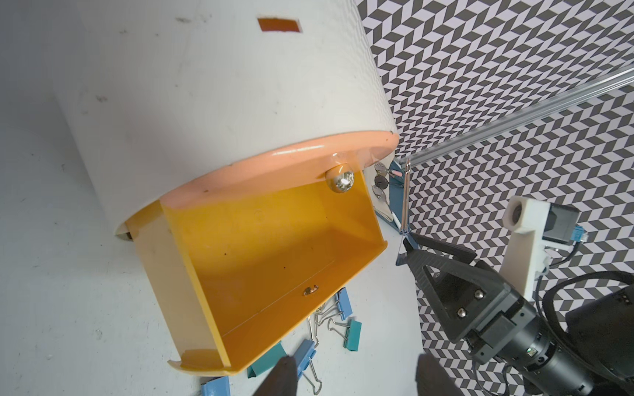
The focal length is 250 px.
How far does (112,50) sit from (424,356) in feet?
0.611

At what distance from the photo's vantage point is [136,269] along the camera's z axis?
27.1 cm

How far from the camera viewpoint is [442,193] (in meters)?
0.813

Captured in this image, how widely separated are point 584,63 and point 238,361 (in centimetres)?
85.9

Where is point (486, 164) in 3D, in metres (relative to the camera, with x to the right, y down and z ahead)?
(0.535, -0.098, 0.735)

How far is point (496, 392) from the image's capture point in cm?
61.0

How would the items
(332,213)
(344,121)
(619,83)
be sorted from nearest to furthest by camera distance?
1. (344,121)
2. (332,213)
3. (619,83)

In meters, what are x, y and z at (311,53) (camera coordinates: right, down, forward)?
(-0.002, -0.074, 0.144)

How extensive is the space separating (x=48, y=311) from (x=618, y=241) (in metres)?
0.986

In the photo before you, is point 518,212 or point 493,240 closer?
point 518,212

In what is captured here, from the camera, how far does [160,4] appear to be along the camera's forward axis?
0.129m

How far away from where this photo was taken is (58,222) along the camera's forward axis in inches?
9.55

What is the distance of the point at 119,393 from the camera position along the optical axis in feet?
0.774

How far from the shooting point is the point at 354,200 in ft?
1.042

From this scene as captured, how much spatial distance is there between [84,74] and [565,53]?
2.602 feet

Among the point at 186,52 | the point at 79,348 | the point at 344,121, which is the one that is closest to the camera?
the point at 186,52

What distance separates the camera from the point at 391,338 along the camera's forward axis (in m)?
0.582

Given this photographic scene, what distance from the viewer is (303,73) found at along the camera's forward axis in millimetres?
139

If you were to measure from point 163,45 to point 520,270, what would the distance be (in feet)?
0.938

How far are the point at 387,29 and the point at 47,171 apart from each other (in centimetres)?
51.0

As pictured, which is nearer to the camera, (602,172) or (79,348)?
(79,348)

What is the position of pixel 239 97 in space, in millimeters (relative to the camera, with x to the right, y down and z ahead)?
(-36, -44, 127)

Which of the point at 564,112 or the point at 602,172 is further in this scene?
the point at 564,112
